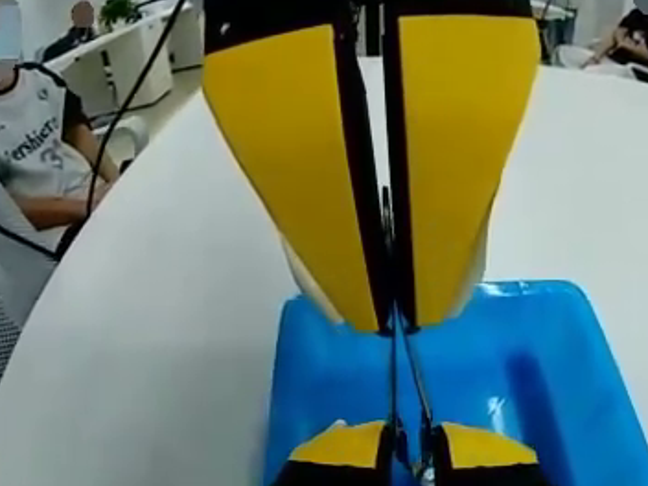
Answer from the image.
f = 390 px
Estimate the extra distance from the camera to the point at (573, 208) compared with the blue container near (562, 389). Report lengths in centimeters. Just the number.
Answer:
12.0
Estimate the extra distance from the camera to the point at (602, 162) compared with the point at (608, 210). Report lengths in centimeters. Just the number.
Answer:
5.4
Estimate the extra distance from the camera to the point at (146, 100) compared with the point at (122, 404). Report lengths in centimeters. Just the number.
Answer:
291.8
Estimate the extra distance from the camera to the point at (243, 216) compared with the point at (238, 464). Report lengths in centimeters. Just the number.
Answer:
13.7
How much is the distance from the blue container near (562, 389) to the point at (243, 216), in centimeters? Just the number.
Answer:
23.6
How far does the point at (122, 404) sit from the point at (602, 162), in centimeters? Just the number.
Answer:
42.8
